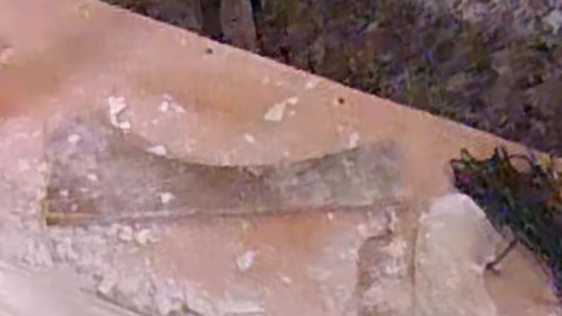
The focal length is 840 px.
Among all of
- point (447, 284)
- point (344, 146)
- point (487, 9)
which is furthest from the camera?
point (487, 9)

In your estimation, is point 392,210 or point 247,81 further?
point 247,81

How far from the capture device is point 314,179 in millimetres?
784

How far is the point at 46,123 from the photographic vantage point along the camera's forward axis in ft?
2.65

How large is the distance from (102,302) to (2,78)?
0.31m

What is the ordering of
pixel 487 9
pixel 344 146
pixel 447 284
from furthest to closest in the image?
1. pixel 487 9
2. pixel 344 146
3. pixel 447 284

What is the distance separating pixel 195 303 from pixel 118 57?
0.31 m

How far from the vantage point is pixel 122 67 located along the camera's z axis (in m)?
0.88

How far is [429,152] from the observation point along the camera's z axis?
80.3 cm

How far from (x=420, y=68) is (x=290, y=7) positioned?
246mm

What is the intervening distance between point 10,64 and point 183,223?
27.6cm

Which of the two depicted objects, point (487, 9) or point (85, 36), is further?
point (487, 9)

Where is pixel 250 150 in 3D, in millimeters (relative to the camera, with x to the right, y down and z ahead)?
(-29, -7, 805)

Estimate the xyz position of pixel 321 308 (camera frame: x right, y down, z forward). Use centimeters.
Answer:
(3.5, 13.0, 71.8)

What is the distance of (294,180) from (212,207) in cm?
8.1

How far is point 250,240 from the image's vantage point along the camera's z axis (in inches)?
29.60

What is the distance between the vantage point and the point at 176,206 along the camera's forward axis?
2.491 feet

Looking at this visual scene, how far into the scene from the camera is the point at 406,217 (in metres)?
0.77

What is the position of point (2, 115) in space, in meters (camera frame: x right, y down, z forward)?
(-0.270, -0.041, 0.819)

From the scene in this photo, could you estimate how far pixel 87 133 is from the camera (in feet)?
2.63

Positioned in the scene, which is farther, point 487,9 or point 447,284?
point 487,9

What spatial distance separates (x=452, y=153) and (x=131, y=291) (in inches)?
12.93

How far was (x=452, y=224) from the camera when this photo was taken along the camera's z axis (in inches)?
29.83
